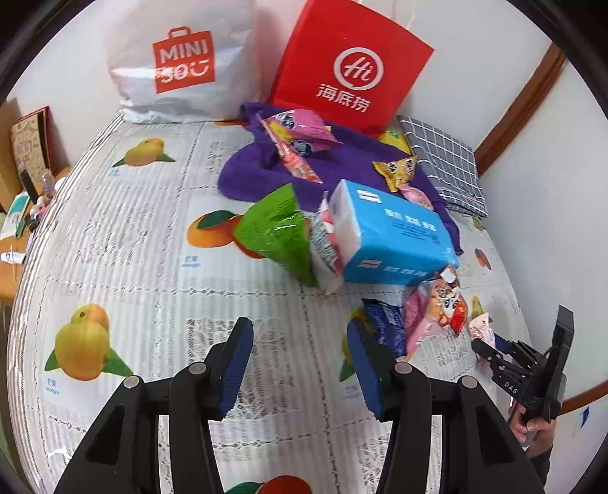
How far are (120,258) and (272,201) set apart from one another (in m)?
0.142

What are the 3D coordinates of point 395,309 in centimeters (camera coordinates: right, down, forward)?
(9.6, 4.5, 21.6)

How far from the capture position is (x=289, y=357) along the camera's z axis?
0.171 m

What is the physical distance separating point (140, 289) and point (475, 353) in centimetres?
39.5

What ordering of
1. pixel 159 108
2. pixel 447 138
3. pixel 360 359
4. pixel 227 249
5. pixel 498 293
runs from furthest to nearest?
pixel 447 138, pixel 498 293, pixel 159 108, pixel 227 249, pixel 360 359

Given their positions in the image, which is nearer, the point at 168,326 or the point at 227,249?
the point at 168,326

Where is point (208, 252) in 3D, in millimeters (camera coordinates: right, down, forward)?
(-80, -10, 194)

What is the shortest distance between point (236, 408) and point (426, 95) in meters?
0.685

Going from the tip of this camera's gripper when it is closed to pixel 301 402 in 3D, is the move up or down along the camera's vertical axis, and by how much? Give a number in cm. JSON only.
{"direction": "down", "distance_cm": 6.9}

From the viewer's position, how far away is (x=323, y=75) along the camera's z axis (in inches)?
11.20

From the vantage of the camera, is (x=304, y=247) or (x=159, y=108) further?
(x=159, y=108)

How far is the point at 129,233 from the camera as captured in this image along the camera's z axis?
0.570 ft

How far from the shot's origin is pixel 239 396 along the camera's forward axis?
0.464 feet

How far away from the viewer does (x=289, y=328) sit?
18.5 centimetres

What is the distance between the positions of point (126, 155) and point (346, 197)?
11.05 inches

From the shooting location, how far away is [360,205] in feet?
0.682

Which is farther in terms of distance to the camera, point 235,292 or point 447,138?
point 447,138

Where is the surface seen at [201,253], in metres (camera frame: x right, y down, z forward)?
(-0.085, -0.009, 0.191)

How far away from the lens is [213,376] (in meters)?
0.071

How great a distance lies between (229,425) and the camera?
12.8cm

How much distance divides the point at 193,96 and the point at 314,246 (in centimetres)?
28.4

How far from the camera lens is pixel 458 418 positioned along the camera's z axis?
50 millimetres

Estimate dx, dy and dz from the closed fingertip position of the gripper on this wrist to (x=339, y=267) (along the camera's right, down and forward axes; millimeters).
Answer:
(30, -32, 47)

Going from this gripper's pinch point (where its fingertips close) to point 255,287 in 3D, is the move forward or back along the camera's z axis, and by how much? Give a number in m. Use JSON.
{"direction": "forward", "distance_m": 0.063}

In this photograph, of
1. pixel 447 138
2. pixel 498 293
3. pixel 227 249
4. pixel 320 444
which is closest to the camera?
pixel 320 444

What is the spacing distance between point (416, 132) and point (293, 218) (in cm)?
46.7

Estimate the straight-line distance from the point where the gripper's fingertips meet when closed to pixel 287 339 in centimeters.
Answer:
5.6
